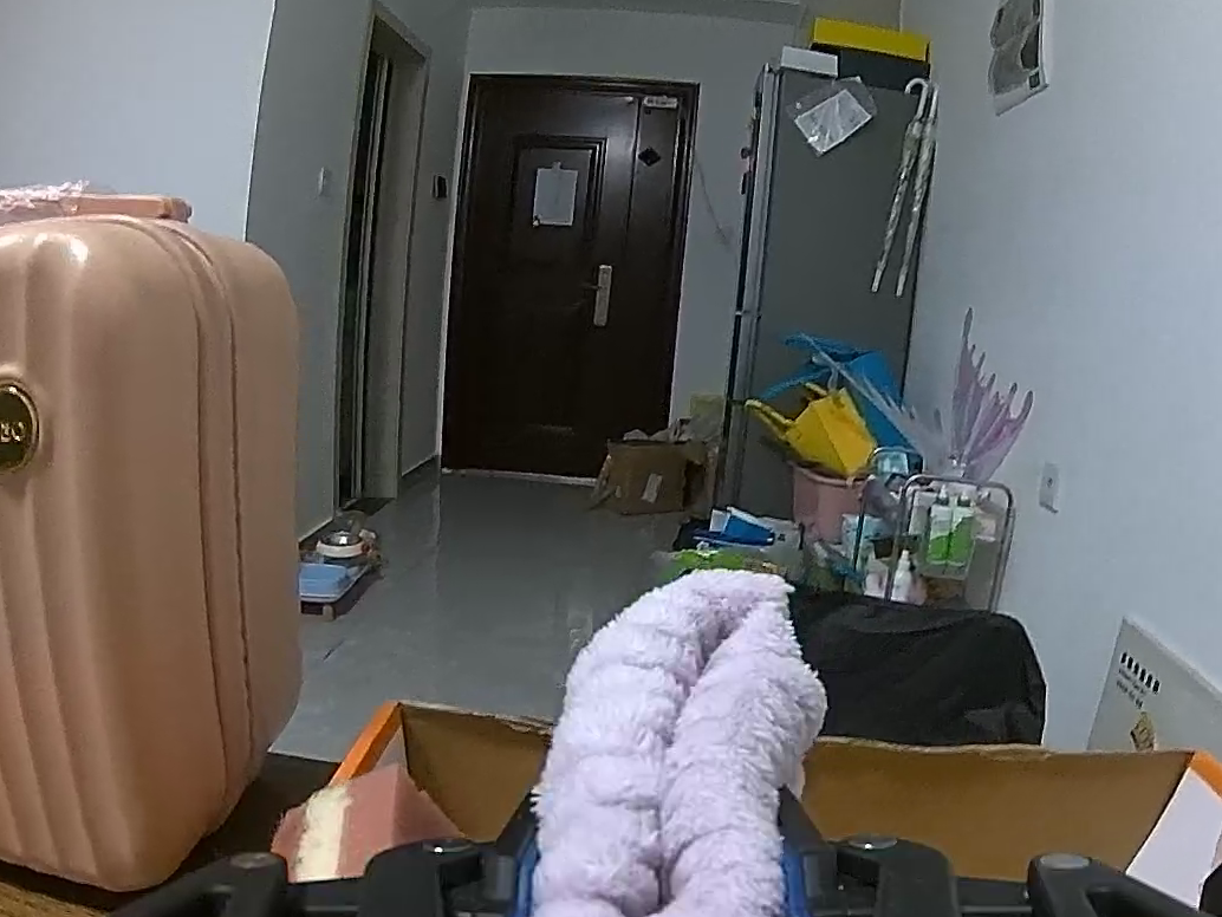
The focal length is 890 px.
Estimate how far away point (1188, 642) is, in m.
1.103
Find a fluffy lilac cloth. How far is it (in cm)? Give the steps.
Position in the image: (696, 707)
Opposite edges: (536, 796), (776, 821)
Size in pixels = √((776 − 536)² + (821 − 796)²) = 241 px
Real size ≈ 3.5 cm
Distance from the camera = focal length × real size / size in pixels = 890 × 3.5 / 241 = 12.9 cm
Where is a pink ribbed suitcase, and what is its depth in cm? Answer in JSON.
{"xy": [13, 558], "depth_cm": 21.8}
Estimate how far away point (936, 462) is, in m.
2.166
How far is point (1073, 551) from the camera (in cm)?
149.8
